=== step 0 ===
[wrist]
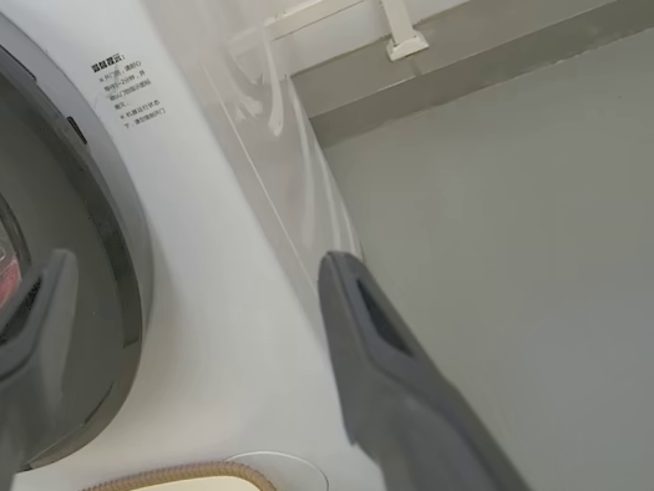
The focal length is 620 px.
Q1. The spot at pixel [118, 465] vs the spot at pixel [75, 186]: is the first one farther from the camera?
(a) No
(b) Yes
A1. b

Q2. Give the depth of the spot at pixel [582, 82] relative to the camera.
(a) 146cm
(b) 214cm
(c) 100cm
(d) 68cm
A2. c

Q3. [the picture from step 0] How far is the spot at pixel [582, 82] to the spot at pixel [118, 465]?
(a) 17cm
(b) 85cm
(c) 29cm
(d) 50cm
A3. b

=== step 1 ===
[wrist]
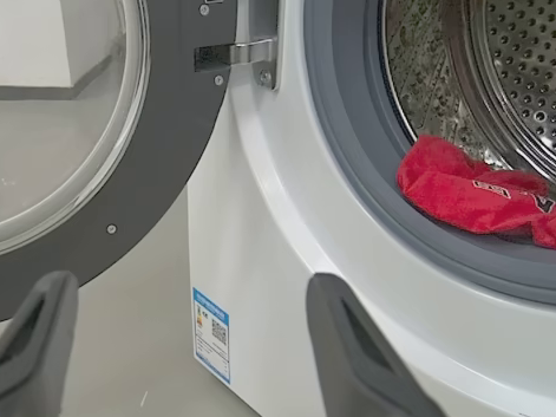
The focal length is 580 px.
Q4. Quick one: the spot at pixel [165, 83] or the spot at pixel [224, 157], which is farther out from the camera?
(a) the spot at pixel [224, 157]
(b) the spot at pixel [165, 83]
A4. a

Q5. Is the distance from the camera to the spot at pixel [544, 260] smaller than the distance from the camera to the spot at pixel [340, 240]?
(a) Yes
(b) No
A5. a

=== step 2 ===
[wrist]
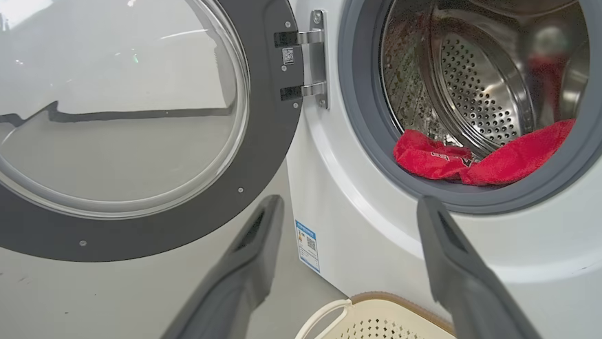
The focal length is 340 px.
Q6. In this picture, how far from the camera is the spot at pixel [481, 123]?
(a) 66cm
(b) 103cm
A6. a

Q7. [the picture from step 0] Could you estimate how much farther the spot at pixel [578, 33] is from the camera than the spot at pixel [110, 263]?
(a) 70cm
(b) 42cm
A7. a

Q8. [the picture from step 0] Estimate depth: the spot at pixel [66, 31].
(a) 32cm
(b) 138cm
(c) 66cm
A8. a

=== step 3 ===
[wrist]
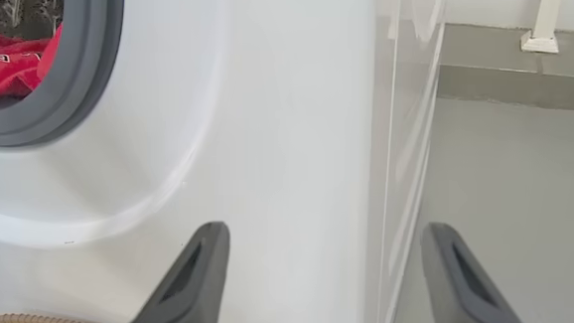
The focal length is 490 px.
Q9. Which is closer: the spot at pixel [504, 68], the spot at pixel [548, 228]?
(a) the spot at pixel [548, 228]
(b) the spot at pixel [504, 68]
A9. a

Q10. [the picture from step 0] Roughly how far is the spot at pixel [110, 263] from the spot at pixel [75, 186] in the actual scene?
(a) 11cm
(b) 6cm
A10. b

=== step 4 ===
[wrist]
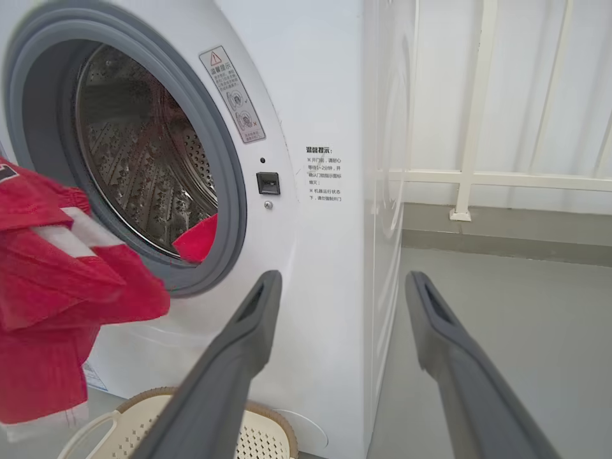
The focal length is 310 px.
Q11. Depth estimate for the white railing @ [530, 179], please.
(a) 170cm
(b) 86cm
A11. b

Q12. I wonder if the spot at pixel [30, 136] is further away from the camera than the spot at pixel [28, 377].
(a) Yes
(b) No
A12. a

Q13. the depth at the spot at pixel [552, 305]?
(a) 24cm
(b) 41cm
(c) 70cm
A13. c

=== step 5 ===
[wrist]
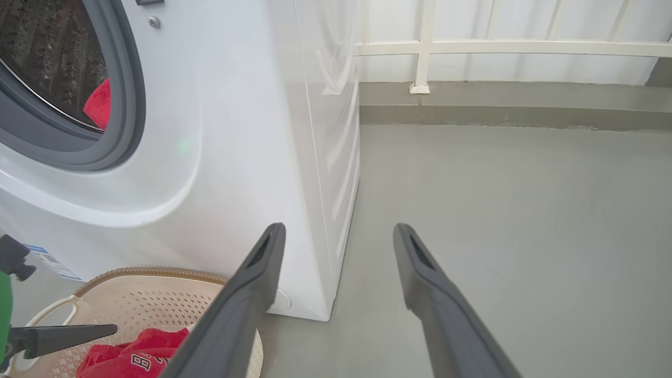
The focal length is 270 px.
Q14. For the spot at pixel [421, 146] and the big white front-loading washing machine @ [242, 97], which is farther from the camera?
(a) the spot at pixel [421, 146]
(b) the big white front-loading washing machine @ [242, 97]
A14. a

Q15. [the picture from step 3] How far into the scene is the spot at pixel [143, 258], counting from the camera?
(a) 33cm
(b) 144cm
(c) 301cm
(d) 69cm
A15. a

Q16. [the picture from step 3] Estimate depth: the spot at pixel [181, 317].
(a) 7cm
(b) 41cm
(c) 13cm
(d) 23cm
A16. a

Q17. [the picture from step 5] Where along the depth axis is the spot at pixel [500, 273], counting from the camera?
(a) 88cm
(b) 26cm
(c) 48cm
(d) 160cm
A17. c

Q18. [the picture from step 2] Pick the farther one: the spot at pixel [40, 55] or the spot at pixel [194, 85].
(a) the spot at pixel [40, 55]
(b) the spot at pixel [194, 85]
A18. b

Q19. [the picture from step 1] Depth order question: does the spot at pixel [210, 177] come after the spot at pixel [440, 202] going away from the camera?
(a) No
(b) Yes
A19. b

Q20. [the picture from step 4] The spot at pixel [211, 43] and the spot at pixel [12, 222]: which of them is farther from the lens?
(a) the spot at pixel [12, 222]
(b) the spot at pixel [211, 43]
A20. b

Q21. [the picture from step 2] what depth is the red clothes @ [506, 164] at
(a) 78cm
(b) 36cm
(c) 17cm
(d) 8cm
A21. b

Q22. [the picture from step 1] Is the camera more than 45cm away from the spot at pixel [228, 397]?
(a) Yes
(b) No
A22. a

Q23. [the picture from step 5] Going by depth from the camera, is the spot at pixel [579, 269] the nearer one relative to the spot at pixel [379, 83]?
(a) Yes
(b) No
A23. a

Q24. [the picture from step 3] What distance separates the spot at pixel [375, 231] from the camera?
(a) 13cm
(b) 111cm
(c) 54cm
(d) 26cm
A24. d

